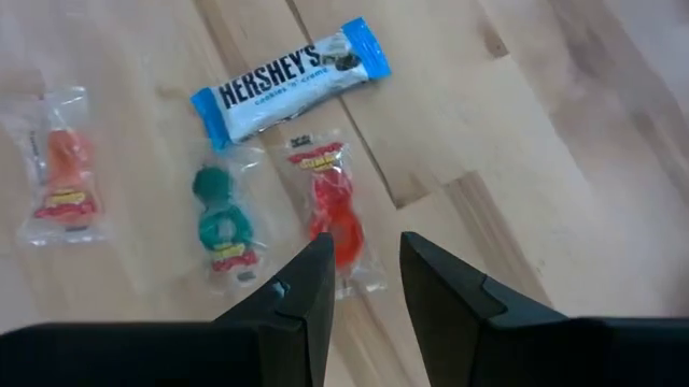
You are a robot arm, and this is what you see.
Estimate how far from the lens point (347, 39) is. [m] It's roughly 0.167 m from the lens.
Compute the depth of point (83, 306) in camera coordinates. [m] Maybe 0.167 m.
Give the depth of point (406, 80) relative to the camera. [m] The camera is 0.174 m from point (406, 80).
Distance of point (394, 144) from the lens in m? Approximately 0.171 m.
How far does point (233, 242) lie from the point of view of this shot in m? 0.162 m or so.
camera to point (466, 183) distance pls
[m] Point (466, 183) sits about 0.168 m away.
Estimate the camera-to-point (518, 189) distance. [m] Roughly 0.167 m.
